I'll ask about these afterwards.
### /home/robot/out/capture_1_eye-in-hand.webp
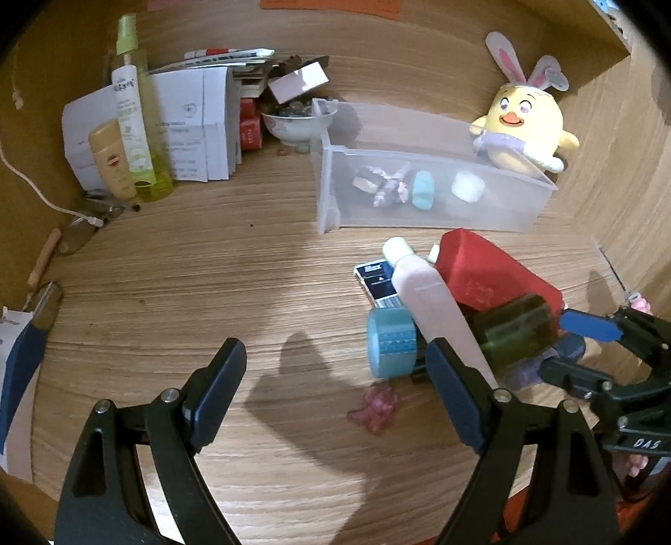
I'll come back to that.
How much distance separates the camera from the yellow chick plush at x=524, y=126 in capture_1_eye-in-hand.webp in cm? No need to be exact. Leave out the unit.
29

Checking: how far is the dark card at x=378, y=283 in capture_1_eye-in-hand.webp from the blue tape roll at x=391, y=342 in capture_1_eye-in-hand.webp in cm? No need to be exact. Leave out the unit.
7

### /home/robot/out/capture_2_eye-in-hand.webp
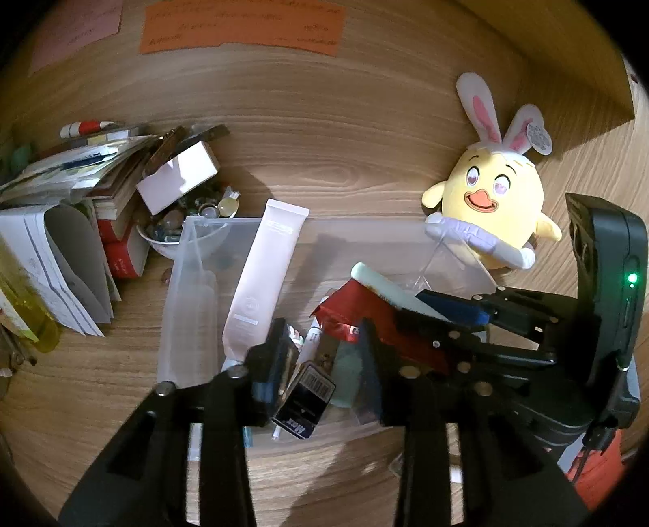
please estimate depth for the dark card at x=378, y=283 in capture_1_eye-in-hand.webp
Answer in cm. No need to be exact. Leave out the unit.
18

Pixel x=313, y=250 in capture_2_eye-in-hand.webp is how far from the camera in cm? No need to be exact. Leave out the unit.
22

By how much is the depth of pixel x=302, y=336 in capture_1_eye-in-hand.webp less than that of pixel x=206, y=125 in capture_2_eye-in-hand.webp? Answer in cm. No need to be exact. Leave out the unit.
5

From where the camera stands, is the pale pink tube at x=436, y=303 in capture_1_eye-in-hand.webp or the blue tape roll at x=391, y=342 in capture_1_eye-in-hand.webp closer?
blue tape roll

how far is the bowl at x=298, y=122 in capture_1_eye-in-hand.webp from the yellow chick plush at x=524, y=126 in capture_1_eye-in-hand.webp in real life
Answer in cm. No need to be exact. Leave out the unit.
35

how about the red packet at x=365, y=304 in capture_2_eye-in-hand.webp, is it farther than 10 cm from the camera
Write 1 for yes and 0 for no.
1

